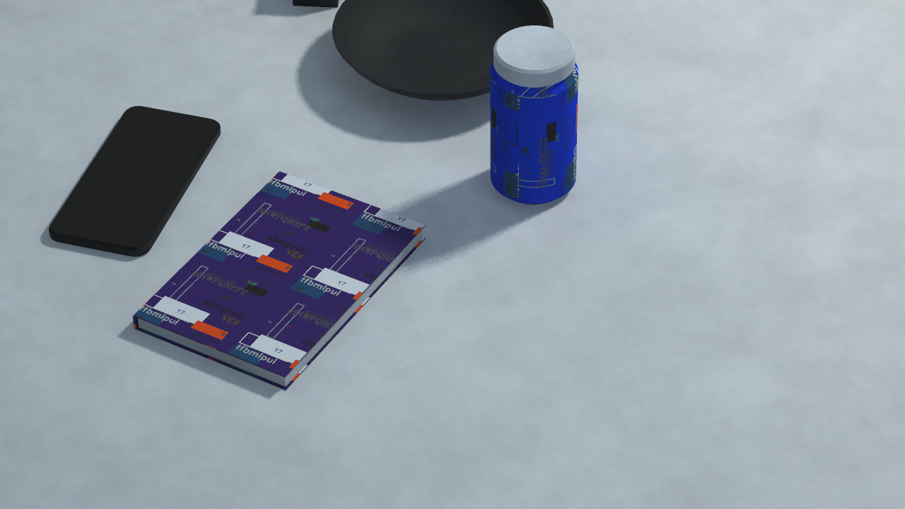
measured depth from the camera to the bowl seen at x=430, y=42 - 2.06m
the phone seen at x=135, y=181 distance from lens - 1.92m
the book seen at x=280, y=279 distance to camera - 1.83m
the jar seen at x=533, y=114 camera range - 1.85m
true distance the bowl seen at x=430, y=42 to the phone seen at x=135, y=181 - 0.27m
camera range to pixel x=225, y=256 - 1.85m
